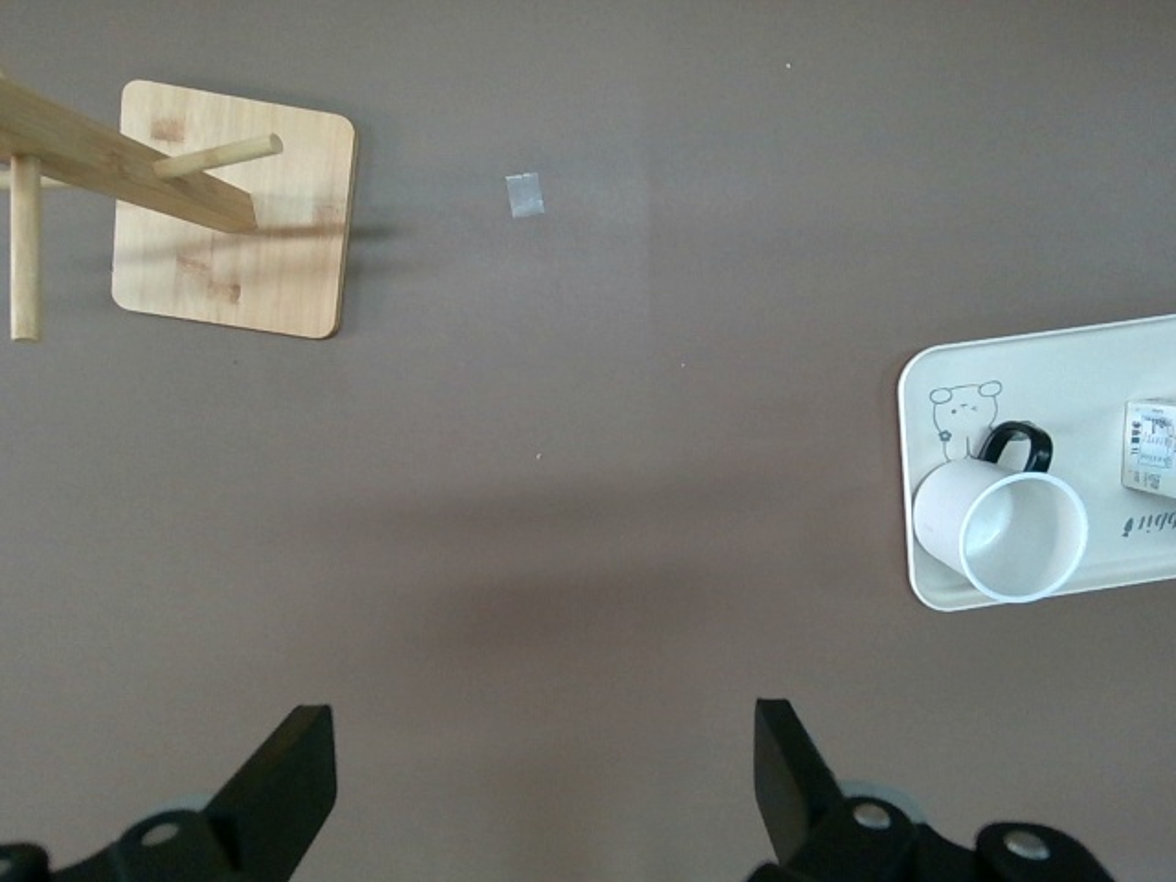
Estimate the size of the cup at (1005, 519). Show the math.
Real span ≈ 11.3 cm
Endpoints: (962, 459), (1055, 590)
Span in pixels = √((1055 - 962)² + (590 - 459)²) = 161 px
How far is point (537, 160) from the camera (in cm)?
52.2
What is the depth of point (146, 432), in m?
0.54
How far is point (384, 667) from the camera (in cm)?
57.1
